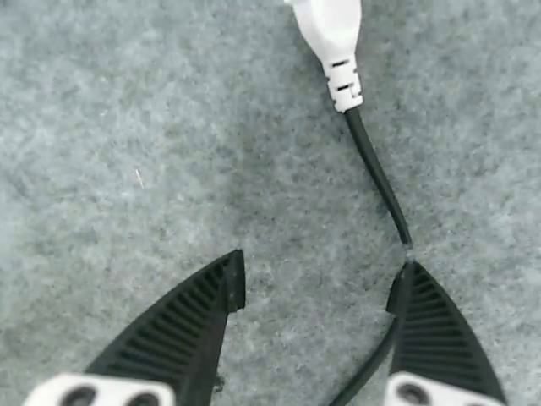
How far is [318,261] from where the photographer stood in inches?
5.50

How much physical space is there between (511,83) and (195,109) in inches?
4.21

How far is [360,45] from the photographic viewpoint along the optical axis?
0.417 ft

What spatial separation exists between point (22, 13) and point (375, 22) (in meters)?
0.118

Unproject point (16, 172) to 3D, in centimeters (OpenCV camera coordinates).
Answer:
(-9.3, -1.1, 13.6)

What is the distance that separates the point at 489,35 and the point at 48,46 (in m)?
0.147

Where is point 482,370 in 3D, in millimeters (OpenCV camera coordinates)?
(43, 35, 81)

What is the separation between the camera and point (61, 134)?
0.134 metres

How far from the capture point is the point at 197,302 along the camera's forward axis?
0.102 meters

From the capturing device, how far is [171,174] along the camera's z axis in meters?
0.135

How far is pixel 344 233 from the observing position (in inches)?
5.42

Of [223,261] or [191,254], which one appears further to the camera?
[191,254]

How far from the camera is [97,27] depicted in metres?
0.128

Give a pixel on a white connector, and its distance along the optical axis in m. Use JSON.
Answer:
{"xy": [334, 25], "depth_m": 0.117}

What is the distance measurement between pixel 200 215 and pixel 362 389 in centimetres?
9.1

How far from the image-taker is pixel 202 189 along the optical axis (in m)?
0.136
